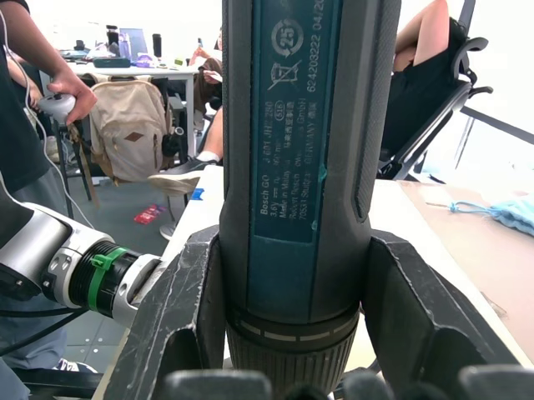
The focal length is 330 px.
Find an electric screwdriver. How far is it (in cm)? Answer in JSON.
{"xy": [304, 106], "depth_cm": 6.1}
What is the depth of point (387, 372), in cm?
7.2
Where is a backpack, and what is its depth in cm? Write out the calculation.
Position in the image: (130, 121)
Edges: (129, 181), (130, 77)
Apparent span = √((130 − 129)² + (181 − 77)²) = 104 px
True span ≈ 40.6 cm
Depth = focal length × true span / apparent span = 330 × 40.6 / 104 = 128.8 cm
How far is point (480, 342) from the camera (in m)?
0.055
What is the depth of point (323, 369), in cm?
8.5
